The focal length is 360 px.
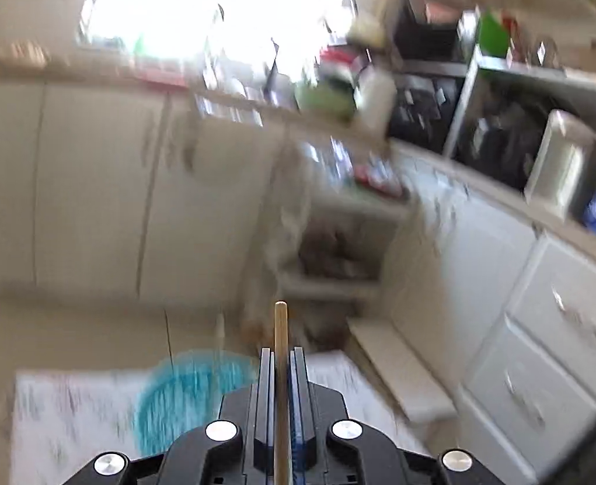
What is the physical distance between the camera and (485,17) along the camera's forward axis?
105.5 centimetres

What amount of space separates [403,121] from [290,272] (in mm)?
828

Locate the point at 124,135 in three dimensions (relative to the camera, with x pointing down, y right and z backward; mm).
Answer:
(-310, -484, -899)

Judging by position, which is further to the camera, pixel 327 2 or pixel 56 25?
pixel 327 2

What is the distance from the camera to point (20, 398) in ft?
0.93

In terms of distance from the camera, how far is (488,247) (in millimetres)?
808

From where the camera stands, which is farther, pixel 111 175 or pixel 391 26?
pixel 391 26

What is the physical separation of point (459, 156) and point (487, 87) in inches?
11.96

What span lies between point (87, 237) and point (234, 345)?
61.0 cm

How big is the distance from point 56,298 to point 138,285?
0.30 m

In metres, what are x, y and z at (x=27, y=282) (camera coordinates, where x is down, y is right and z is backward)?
(0.117, -0.896, -0.937)

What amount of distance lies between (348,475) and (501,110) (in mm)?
1361

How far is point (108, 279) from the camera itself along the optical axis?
104.9 cm

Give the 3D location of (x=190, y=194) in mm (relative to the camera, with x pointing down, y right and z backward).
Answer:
(-147, -322, -1042)

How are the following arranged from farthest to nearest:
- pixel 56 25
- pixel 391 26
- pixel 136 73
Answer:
pixel 391 26
pixel 56 25
pixel 136 73

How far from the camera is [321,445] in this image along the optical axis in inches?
2.88

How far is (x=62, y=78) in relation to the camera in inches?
29.93

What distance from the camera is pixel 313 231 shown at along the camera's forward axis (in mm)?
1141

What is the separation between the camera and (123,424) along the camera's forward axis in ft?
1.07

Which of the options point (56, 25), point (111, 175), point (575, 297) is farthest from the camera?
point (56, 25)

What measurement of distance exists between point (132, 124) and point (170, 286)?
54.6cm

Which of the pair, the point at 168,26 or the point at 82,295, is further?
the point at 168,26

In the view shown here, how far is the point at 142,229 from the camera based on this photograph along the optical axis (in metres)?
1.03
